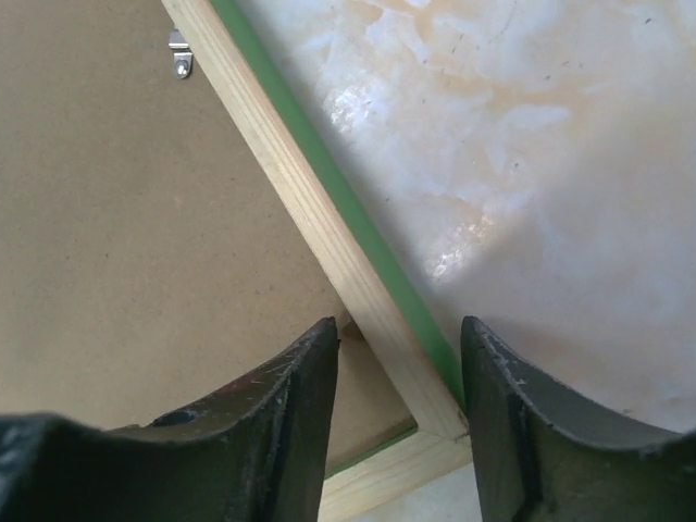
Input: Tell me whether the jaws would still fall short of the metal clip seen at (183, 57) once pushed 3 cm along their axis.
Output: yep
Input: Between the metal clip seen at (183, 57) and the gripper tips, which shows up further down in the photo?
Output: the gripper tips
